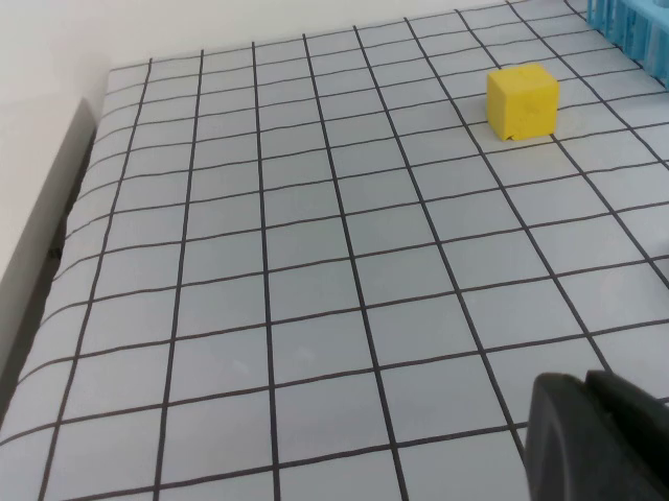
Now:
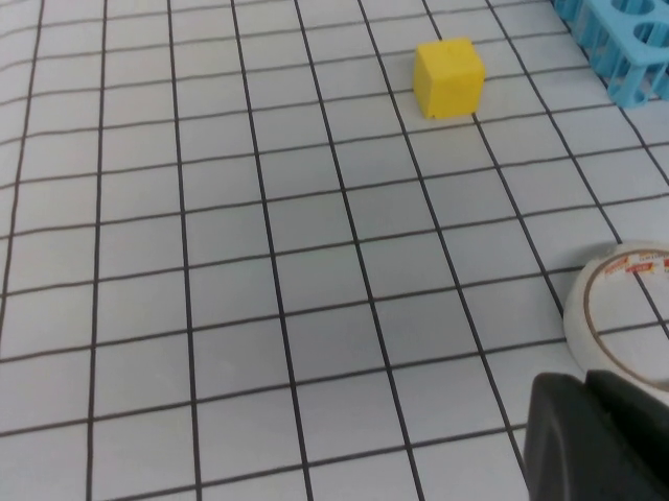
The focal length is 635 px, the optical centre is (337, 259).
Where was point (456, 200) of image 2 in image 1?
[542, 204]
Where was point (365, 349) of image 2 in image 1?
[454, 334]
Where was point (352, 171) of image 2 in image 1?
[430, 186]
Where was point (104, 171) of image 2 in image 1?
[191, 201]
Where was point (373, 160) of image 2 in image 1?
[451, 177]
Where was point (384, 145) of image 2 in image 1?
[461, 164]
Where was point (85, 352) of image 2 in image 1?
[164, 345]
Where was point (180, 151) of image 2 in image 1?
[262, 182]
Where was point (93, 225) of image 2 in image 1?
[179, 242]
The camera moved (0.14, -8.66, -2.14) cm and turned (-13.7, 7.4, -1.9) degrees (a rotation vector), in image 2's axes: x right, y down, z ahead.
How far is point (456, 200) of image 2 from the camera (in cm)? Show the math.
Match in image 1: (542, 204)
Lens distortion: small
Corrected for the turn = (542, 204) rotated by (13.7, -7.4, 1.9) degrees = (466, 55)
Parallax in y = 55 - 200 = -145 px
Pixels from centre = 55 - 259 = -204 px
Depth = (focal length * move down - pixels from centre * move ahead) / parallax = (635 * (-8.66) - (-204) * (-2.14)) / (-145) = (-5499.1 - 436.56) / (-145) = -5935.66 / (-145) = 40.9 cm
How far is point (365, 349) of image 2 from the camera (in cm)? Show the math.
Match in image 1: (454, 334)
Lens distortion: small
Corrected for the turn = (454, 334) rotated by (13.7, -7.4, 1.9) degrees = (370, 184)
Parallax in y = 184 - 349 = -165 px
Pixels from centre = 184 - 259 = -75 px
Depth = (focal length * move down - pixels from centre * move ahead) / parallax = (635 * (-8.66) - (-75) * (-2.14)) / (-165) = (-5499.1 - 160.5) / (-165) = -5659.6 / (-165) = 34.3 cm
